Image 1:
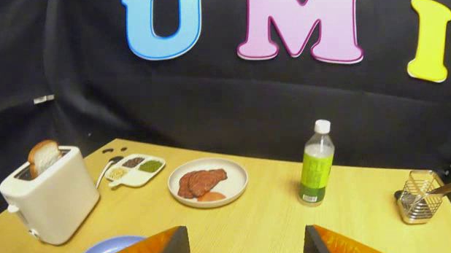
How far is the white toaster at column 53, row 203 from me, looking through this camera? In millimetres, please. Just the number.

354

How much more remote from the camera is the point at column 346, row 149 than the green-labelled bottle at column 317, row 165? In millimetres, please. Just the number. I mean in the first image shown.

233

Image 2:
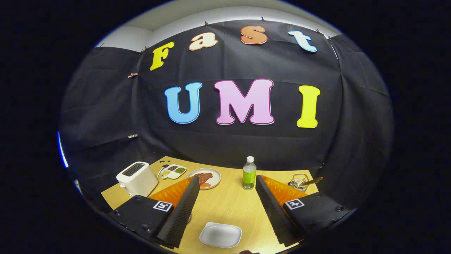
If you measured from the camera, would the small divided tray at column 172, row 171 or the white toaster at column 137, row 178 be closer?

white toaster

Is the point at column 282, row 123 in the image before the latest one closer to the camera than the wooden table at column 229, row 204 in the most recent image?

No.

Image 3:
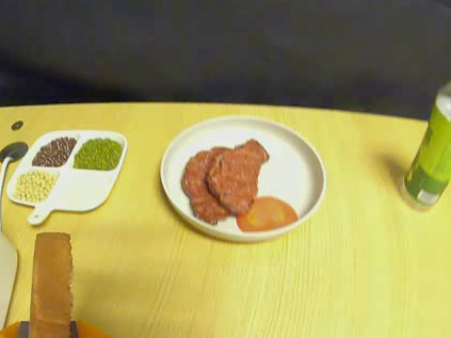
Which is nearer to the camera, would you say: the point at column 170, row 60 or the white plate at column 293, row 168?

white plate at column 293, row 168

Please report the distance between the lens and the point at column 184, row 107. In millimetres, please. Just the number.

588

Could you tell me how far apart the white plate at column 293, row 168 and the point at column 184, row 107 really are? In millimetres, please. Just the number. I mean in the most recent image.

230

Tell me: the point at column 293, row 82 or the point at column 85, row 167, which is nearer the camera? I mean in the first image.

point at column 85, row 167

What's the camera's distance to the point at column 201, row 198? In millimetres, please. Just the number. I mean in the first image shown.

529

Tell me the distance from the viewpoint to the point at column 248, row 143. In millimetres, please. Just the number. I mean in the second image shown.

715

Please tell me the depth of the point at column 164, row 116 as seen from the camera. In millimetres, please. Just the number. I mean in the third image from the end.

833

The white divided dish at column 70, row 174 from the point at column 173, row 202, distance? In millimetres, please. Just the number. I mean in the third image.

151

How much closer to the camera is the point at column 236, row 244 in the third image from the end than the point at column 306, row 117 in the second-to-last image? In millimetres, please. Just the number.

186

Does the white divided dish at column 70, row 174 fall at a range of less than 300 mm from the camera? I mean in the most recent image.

No.

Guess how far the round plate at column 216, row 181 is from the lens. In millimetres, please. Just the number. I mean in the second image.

600

